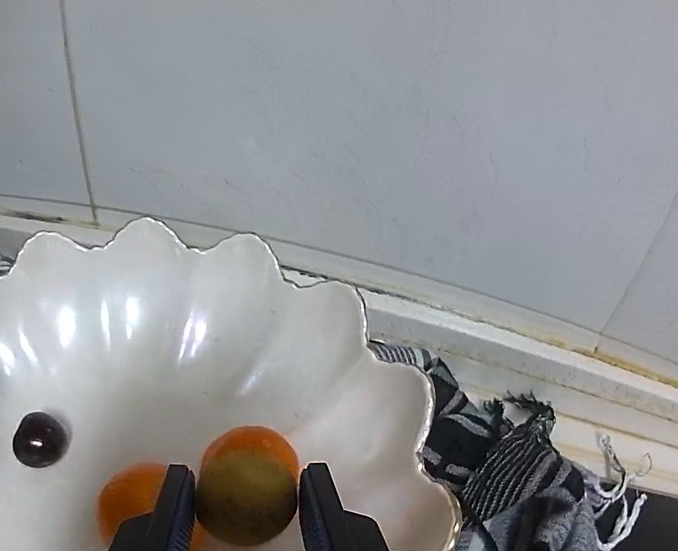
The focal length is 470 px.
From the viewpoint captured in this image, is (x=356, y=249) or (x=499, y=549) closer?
(x=499, y=549)

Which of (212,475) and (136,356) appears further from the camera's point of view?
(136,356)

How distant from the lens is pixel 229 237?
0.845 ft

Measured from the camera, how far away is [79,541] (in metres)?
0.166

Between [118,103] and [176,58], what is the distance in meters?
0.048

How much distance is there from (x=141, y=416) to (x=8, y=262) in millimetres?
168

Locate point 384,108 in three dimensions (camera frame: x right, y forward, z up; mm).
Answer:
(24, 217, 81)

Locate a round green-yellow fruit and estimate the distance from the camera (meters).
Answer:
(248, 501), 0.102 meters

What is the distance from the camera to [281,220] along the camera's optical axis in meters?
0.267

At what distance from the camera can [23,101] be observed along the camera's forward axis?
0.237 meters

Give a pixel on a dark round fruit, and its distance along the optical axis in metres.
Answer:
(40,438), 0.182 metres

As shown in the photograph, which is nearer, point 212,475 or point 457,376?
point 212,475

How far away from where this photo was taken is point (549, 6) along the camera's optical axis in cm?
16.9

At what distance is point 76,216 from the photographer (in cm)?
29.1

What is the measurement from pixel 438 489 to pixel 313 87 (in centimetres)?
18.6

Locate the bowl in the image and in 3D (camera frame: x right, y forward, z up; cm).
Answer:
(126, 315), at (-12.1, 24.8, -2.1)

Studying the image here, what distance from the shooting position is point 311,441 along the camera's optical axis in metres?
0.225

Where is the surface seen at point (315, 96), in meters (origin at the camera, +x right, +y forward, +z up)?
(-0.009, 0.219, 0.088)

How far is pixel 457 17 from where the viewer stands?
18.3 centimetres

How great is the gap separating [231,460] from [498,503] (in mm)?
158
